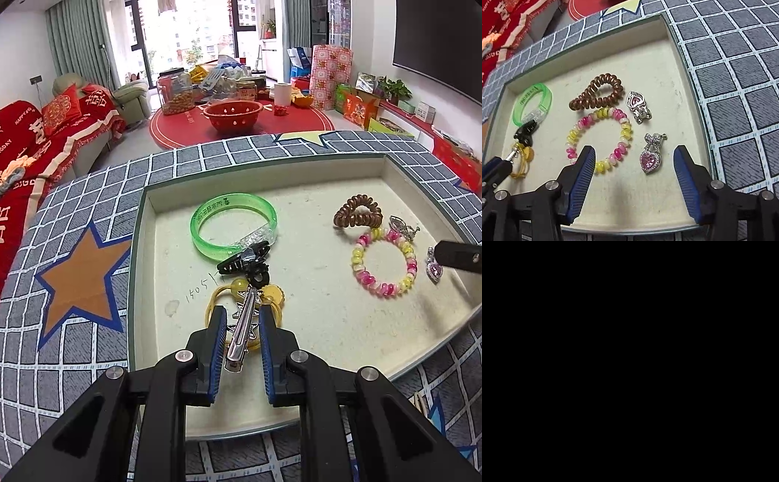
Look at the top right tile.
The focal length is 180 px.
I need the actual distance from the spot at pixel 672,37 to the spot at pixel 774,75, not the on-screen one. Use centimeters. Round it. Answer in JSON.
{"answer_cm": 12}
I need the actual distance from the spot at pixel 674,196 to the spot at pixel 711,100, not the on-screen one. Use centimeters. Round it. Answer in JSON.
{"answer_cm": 9}
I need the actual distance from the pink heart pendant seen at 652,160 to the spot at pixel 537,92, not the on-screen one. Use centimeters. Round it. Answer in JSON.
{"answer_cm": 22}
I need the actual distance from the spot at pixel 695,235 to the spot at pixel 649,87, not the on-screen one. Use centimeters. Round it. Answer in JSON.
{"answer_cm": 15}
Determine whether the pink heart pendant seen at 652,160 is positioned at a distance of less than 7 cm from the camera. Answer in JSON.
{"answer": false}
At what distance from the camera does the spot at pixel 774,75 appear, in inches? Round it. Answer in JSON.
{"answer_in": 5}
